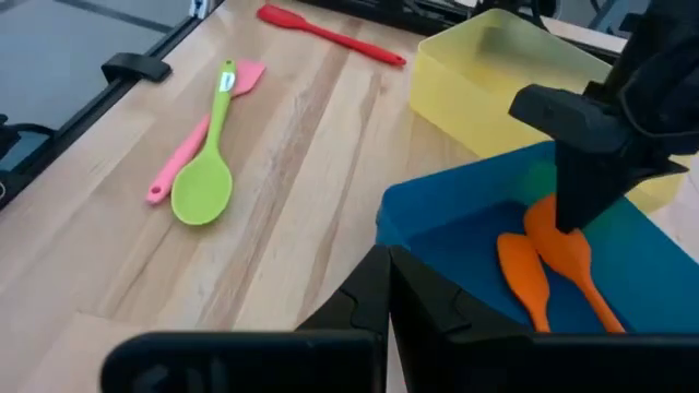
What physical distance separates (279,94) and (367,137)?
0.106 m

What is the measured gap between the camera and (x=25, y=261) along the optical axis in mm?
230

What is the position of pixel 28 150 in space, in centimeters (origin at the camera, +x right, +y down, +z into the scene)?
(-25.8, -3.8, 27.9)

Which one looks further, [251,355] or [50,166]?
[50,166]

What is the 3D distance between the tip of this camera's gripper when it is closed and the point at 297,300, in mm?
155

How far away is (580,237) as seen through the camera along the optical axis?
0.273m

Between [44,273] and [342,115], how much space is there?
27.6cm

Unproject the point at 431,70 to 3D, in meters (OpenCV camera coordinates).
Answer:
(0.082, -0.130, 0.358)

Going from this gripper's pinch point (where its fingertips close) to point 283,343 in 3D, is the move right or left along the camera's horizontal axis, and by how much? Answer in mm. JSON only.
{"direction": "left", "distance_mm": 17}

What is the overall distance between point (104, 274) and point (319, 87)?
269 millimetres

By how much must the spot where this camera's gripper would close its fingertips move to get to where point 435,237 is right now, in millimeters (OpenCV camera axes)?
(59, 14, 186)

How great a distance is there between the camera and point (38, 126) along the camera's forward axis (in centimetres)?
28.5

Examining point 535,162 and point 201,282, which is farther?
point 535,162

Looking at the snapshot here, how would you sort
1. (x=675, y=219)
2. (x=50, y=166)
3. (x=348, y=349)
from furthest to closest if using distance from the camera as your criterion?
(x=675, y=219) → (x=50, y=166) → (x=348, y=349)

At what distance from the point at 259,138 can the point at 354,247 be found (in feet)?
0.461

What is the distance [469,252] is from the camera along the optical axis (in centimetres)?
29.2

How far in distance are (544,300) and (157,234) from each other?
0.971 feet

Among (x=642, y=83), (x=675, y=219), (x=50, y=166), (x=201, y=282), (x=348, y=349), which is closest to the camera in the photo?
(x=348, y=349)

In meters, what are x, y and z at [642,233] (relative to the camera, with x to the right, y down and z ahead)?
(0.217, 0.026, 0.260)

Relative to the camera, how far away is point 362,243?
0.282 metres

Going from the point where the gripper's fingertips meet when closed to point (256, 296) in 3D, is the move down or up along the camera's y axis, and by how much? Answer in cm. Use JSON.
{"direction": "down", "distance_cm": 4.9}

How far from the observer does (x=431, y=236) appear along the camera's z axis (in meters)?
0.295

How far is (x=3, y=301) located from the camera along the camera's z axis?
21.5cm

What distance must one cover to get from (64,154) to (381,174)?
10.51 inches

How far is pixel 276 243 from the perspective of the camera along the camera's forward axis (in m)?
0.269

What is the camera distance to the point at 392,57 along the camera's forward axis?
44.1 cm

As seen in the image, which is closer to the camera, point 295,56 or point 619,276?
point 619,276
